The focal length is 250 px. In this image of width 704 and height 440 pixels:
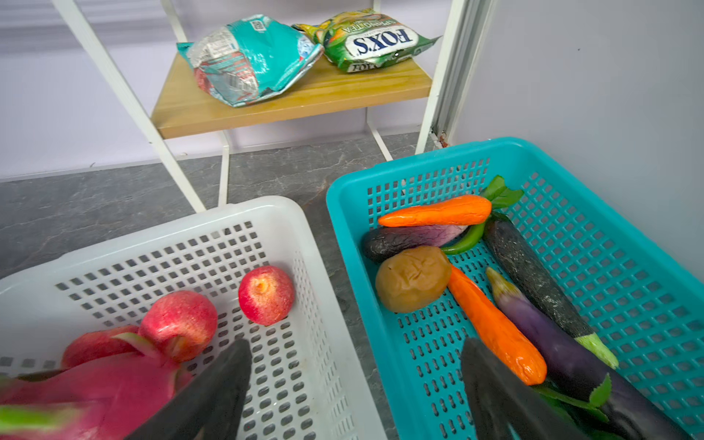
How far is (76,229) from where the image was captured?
14.20 inches

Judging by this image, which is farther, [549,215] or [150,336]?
[549,215]

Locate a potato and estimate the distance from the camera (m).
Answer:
[413,278], 0.242 m

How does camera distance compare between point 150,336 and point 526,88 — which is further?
point 526,88

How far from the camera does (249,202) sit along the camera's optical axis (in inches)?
9.66

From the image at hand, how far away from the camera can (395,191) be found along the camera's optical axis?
11.43 inches

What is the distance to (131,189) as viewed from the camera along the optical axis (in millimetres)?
408

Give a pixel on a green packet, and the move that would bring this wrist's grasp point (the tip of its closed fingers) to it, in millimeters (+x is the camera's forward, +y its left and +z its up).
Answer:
(373, 41), offset (182, -21, 230)

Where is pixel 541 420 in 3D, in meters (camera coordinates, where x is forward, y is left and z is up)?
(0.059, -0.044, -0.047)

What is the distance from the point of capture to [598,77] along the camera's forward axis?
0.850ft

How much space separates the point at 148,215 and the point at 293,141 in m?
0.265

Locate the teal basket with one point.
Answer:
(419, 160)

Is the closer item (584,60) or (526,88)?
(584,60)

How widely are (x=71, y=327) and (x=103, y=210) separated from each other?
228mm

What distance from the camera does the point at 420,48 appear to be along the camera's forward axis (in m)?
0.296

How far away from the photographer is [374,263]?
313mm

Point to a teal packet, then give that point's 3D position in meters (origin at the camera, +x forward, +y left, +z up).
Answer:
(251, 61), at (0.243, 0.102, 0.140)

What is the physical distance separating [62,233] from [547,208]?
0.653 m

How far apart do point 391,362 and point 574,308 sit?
22.6cm

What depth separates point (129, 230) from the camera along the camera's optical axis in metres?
0.359

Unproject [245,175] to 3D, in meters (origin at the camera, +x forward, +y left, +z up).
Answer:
(0.426, 0.189, 0.059)
